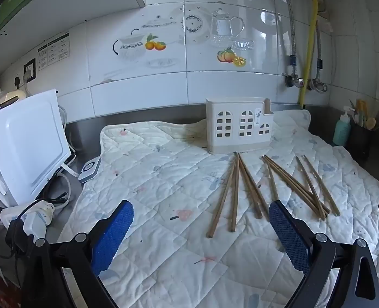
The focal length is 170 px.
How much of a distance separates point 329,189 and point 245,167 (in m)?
0.210

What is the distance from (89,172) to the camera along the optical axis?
0.379 metres

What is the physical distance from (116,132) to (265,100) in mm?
478

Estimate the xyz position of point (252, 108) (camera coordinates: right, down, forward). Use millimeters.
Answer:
(164, -119, 403)

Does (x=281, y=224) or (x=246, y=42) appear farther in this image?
(x=246, y=42)

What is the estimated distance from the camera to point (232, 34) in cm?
43.5

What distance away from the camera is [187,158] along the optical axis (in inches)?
17.38

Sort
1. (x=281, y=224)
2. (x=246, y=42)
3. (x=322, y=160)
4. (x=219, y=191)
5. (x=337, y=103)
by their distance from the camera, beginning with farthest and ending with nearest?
(x=337, y=103) > (x=246, y=42) > (x=322, y=160) > (x=219, y=191) > (x=281, y=224)

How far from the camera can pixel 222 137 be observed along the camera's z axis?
438 millimetres

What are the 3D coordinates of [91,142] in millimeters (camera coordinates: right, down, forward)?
(-356, -44, 536)

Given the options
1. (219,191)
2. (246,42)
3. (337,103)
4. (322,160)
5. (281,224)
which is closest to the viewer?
(281,224)

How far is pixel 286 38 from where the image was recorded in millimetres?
437

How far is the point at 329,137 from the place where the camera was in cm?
53.9

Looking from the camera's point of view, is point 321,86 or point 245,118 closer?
point 245,118

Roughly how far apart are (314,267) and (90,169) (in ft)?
1.539

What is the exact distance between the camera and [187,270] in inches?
7.00

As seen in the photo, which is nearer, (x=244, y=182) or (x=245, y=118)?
(x=244, y=182)

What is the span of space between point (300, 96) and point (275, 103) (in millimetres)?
133

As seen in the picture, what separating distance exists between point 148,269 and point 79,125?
53.9cm

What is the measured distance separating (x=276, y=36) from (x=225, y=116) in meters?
0.399

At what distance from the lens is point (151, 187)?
33.9cm

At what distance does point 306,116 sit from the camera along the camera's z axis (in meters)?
0.544

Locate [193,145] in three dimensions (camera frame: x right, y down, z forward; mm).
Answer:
(13, -28, 514)
